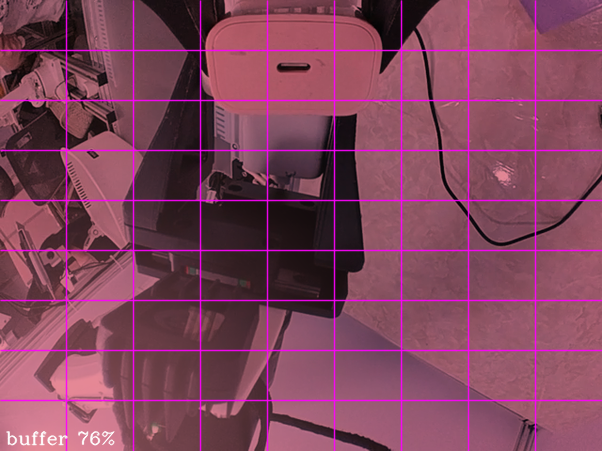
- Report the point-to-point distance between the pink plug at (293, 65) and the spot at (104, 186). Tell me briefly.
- Estimated: 742 millimeters.
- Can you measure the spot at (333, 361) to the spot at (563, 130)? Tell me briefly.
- ~574 millimeters
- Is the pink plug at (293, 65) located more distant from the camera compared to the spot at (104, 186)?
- Nope.
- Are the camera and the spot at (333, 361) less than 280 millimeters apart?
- Nope.
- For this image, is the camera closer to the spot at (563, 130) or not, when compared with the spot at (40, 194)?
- Yep.
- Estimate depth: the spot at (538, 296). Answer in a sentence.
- I'd estimate 343 millimeters.
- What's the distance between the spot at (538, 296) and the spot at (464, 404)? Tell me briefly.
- About 404 millimeters apart.
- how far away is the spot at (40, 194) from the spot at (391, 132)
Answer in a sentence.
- I get 1835 millimeters.
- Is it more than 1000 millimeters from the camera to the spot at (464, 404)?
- Nope.
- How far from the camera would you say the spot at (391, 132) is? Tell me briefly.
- About 349 millimeters from the camera.
